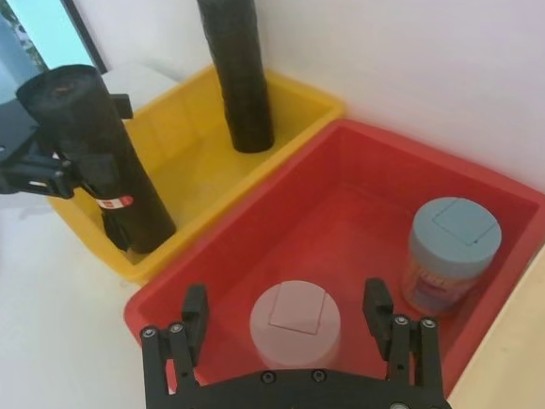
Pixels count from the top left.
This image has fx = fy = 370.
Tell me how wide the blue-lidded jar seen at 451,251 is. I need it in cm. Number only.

4.6

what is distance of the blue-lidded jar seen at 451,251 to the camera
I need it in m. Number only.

0.211

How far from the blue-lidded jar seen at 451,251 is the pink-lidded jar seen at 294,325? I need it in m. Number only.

0.100

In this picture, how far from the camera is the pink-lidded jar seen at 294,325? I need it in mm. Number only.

197

